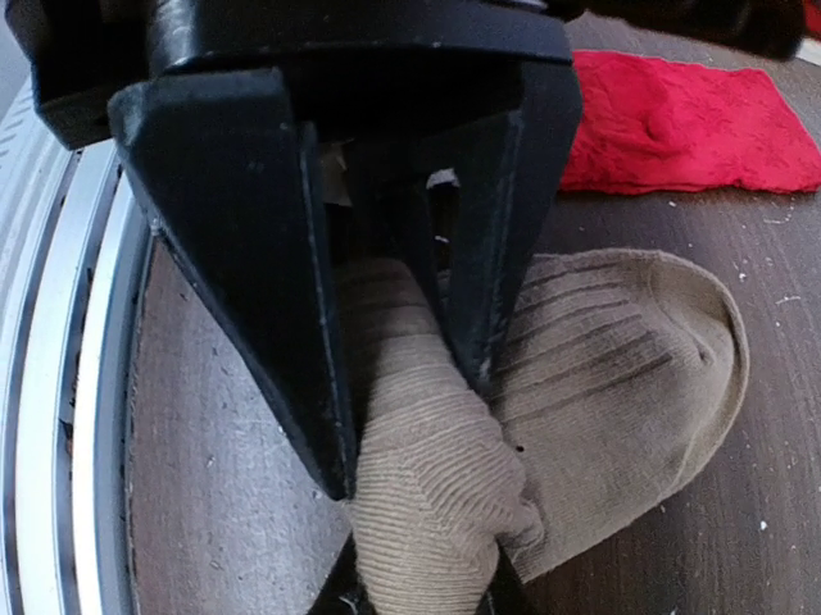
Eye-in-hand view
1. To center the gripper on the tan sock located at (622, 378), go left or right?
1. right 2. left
1.
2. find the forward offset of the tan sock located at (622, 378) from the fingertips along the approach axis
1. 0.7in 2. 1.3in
2.
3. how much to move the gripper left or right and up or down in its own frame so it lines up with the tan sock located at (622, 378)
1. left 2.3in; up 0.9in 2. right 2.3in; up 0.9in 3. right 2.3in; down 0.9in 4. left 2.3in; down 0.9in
2.
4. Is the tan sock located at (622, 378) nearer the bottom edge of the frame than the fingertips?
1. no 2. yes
1.
